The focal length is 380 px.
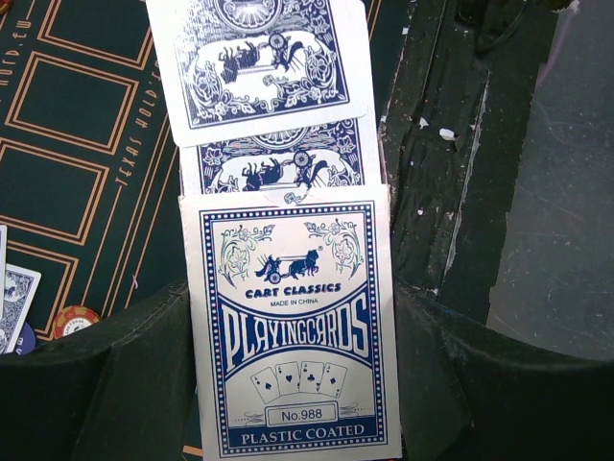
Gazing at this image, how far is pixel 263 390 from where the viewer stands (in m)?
0.09

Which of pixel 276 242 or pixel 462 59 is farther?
pixel 462 59

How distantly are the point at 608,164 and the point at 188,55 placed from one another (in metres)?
0.48

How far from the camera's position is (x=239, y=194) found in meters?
0.12

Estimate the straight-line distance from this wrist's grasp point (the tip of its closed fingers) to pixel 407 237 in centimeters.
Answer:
26.8

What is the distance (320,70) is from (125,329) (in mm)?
95

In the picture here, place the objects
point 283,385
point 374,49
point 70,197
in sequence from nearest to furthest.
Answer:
point 283,385 < point 70,197 < point 374,49

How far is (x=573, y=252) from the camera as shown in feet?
1.32

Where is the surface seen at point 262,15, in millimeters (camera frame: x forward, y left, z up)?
(121, 12, 71)

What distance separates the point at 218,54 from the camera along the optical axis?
0.12 meters

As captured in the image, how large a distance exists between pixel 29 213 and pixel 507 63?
1.718ft

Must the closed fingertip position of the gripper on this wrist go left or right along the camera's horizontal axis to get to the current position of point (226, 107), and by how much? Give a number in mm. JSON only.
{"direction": "left", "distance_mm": 21}

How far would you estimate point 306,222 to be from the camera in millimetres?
118

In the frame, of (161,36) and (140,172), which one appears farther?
(140,172)

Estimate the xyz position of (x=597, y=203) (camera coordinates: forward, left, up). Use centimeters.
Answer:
(41.1, -32.9, 3.4)

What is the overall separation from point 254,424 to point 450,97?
42.2cm

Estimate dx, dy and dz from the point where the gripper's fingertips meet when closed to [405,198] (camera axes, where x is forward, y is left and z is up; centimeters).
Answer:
(24.7, -11.3, 5.5)

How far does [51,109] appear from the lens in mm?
364

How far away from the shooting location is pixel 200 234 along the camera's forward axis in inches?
4.55

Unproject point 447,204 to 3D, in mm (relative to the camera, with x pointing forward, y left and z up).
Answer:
(397, -156, 31)

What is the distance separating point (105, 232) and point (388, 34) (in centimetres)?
35.9

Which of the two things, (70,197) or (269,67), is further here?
(70,197)

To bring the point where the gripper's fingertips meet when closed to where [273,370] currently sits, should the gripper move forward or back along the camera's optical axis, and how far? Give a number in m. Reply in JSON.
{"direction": "back", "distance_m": 0.034}

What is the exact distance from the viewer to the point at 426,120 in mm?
406

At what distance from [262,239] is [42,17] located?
1.365ft

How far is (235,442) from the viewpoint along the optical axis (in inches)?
2.61

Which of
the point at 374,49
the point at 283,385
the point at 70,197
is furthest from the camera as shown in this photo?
the point at 374,49
